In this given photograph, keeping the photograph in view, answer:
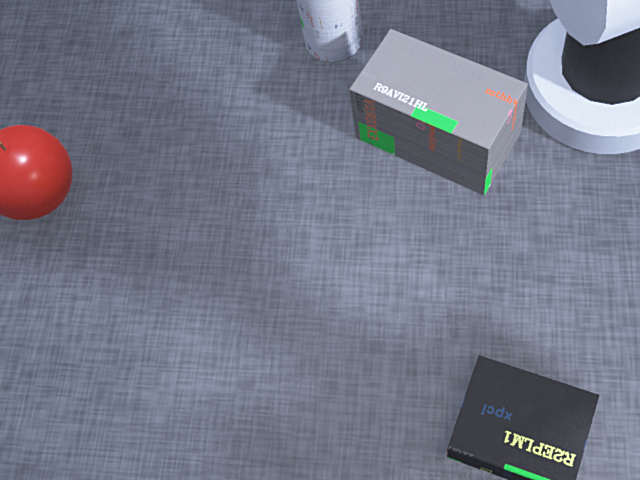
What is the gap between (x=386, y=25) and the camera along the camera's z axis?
83.6cm

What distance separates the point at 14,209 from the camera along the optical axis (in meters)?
0.740

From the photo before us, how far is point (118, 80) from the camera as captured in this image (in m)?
0.843

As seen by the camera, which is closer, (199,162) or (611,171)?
(611,171)

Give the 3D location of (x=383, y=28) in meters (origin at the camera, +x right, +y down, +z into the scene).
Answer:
(0.058, -0.194, 0.835)

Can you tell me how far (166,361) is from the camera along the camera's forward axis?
28.12 inches

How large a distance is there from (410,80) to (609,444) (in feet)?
1.022

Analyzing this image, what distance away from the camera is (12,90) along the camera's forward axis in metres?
0.852

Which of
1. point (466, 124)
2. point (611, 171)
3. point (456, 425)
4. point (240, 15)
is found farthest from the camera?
point (240, 15)

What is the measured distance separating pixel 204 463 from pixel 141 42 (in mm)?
407

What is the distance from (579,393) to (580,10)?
267mm

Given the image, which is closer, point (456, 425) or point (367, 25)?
point (456, 425)

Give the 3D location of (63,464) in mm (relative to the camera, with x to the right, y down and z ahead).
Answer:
(-194, 170, 687)

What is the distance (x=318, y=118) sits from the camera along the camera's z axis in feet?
2.622

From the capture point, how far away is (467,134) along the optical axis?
689mm

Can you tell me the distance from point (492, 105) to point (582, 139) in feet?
0.302

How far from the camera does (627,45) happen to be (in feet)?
2.178
